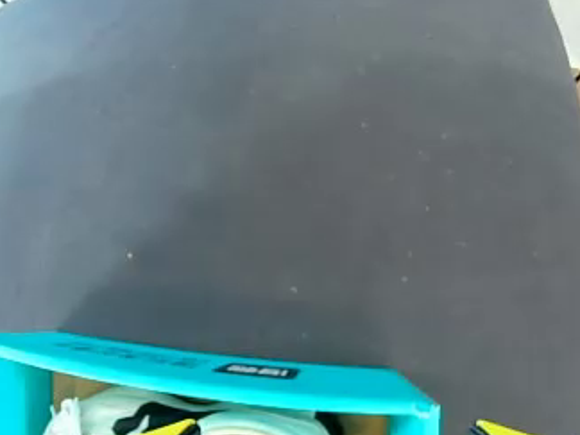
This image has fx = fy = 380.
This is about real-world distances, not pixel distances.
The Euclidean distance from point x=509, y=272 to point x=310, y=385 measures 8.9 in.
The depth at point x=276, y=42 is 16.2 in.
The difference in camera distance, point x=274, y=13 minus point x=577, y=222, is 4.3 in.
Looking at point x=144, y=355 and point x=562, y=192, the one further back is point x=562, y=192.
The distance between the lens and point x=310, y=385 is 8.2 in.
The image puts point x=509, y=272 at a depth of 12.3 in.
The estimated distance from point x=577, y=222 to point x=562, y=192 is 1.4 in.
